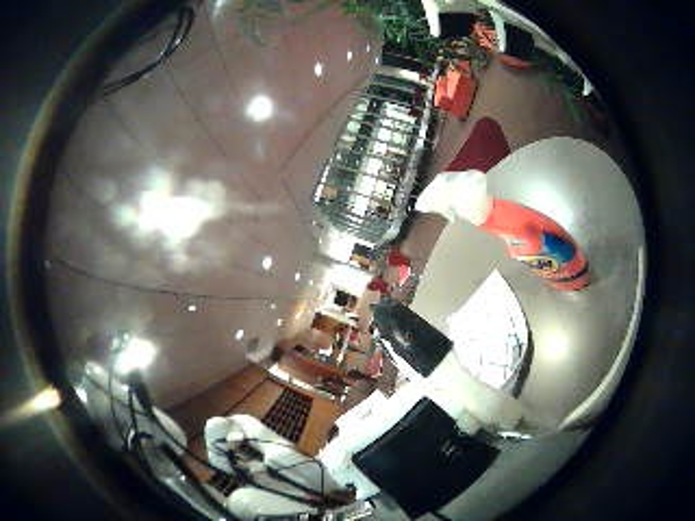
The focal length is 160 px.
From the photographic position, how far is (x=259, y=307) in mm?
3606

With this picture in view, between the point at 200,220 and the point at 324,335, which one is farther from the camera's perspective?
the point at 324,335

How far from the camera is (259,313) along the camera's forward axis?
367.0 centimetres

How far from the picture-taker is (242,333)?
3.167 metres

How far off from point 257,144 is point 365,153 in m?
3.892

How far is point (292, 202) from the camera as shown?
355.1 centimetres

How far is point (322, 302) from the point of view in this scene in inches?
262.64

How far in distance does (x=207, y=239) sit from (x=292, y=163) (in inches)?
85.40

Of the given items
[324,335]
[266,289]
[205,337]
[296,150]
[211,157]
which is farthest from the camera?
[324,335]

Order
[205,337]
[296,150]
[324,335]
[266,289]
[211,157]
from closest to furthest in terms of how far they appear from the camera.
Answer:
[211,157] → [205,337] → [296,150] → [266,289] → [324,335]

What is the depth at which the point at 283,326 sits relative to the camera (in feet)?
17.215

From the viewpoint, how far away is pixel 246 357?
3509 millimetres

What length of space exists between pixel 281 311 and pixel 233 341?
1.926 m

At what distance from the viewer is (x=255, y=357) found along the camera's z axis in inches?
153.71

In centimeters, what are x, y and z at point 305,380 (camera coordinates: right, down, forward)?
(-125.4, 383.7, 428.2)

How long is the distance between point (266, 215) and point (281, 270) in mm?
1647

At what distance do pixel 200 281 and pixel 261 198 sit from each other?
1.668 metres

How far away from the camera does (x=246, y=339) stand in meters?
3.382

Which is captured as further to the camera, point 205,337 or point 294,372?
point 294,372

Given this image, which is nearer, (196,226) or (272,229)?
(196,226)

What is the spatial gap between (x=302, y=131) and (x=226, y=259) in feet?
9.338

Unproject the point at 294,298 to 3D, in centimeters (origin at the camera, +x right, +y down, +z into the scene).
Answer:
(-175.4, 143.5, 543.0)

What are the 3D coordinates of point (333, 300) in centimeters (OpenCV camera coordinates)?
(-51.2, 180.5, 663.7)
